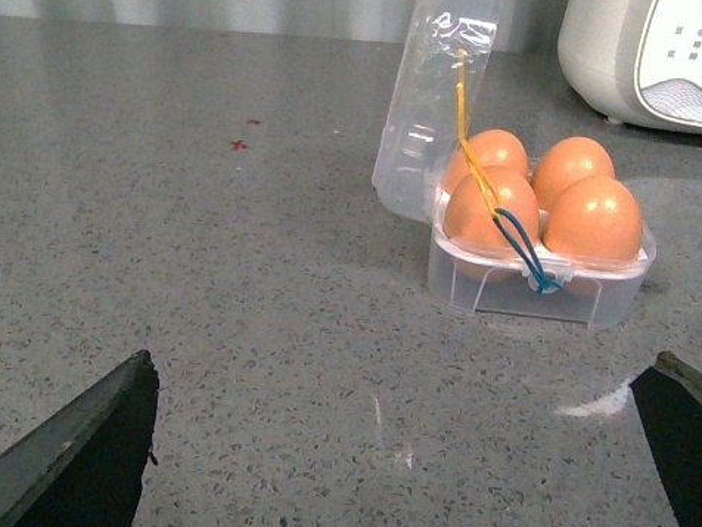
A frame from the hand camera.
What's the camera's distance to the surface at (65, 228)? Tell me briefly. Looks like 12.6 in.
Compute the norm of the vector from the surface at (102, 248) to the surface at (285, 518). Tell me briefly. Around 7.2 in.
depth of the surface at (285, 518)
Tell me briefly. Approximately 7.3 in.
Quick check: how far is the surface at (362, 418) from the surface at (339, 65)? Tell me briefly. About 19.2 in, straight-line.
Tell me the distance between the camera and the surface at (362, 418). Tell me briefly. The surface at (362, 418) sits about 8.7 in away.
As seen in the photo, which lies farther from the camera: the surface at (25, 380) or the surface at (301, 34)? Tell me briefly. The surface at (301, 34), it's more distant.
Which is closer to the camera if you compare the surface at (102, 248) and the surface at (339, 65)? Tell me briefly. The surface at (102, 248), I think.
